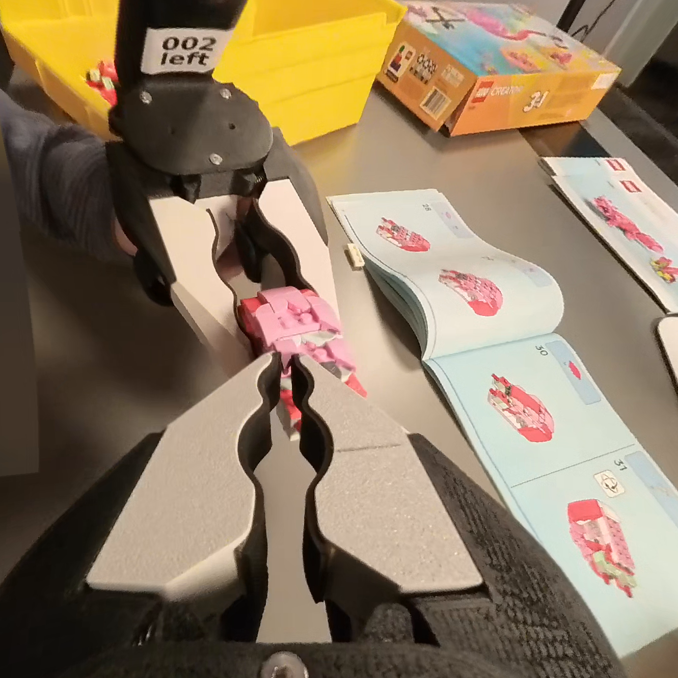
which one is more distant the point at (351, 114) or the point at (276, 73) The point at (351, 114)
How far does the orange cardboard toy box at pixel (497, 73) lie from the point of view of this shot, in inches? About 20.1 inches
If you measured straight from the orange cardboard toy box at pixel (497, 73) to the point at (241, 22) with a ruler, what would you get, in inches? About 11.7 inches
Looking at this photo, what's the depth of the point at (312, 138), in inches? About 18.3 inches
Determine the distance from the point at (312, 138) to the point at (276, 73). (in inches) About 4.0 inches
Which object has the greater depth, the point at (241, 22) or the point at (640, 69)? The point at (640, 69)
What depth would a depth sensor at the camera report for the point at (477, 80), in inches? About 19.4 inches
how far is the point at (477, 80) from the point at (351, 114) in real life
(in inches) About 5.2 inches
